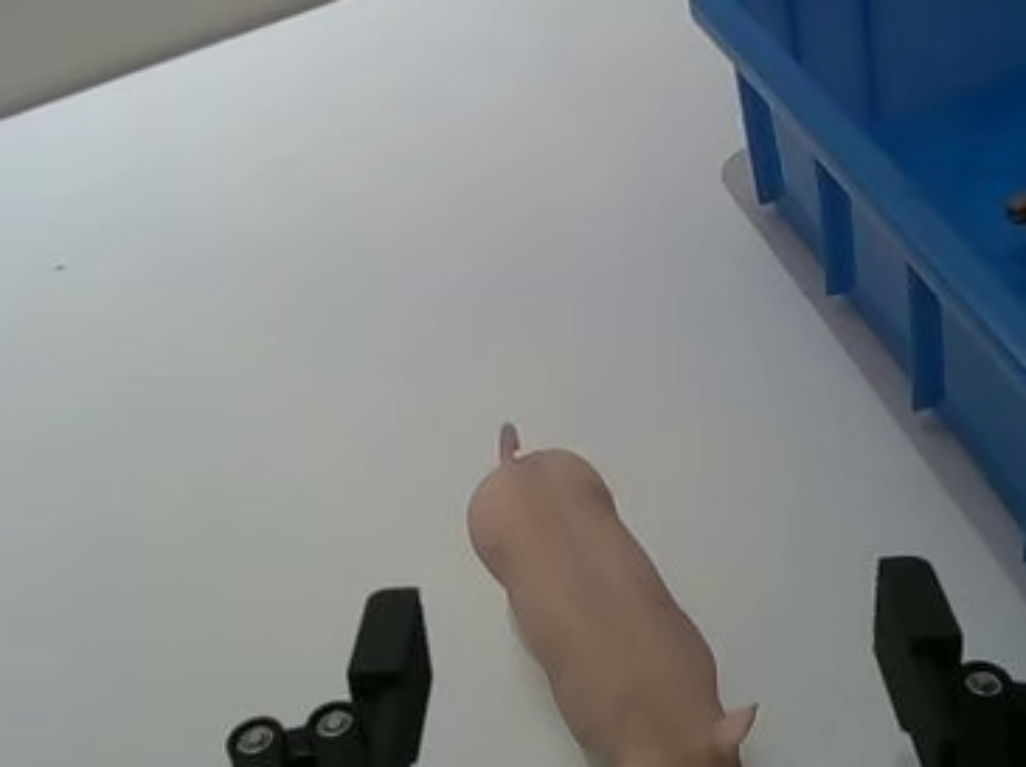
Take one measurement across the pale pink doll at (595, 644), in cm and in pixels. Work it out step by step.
True span ~ 2.4 cm
Opposite edges: (546, 677), (670, 595)
Span in pixels = sqrt((670 - 546)**2 + (677 - 595)**2) = 149 px
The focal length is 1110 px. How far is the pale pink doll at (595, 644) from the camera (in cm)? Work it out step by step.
Depth = focal length * true span / span in pixels = 1110 * 2.4 / 149 = 17.9 cm
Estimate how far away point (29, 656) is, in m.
0.264
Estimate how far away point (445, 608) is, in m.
0.254
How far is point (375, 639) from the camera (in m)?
0.170
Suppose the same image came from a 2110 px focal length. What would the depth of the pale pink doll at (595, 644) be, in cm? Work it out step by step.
Depth = focal length * true span / span in pixels = 2110 * 2.4 / 149 = 34.0 cm
